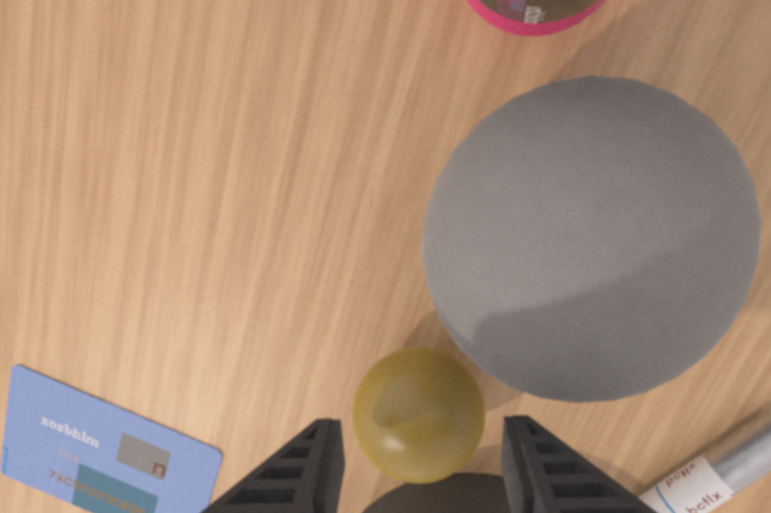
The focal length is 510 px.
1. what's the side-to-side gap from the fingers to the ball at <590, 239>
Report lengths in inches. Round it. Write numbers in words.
Right: one inch.
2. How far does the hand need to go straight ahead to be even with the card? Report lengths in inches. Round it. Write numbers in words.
Two inches.
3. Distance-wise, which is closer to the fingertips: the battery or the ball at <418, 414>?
The ball.
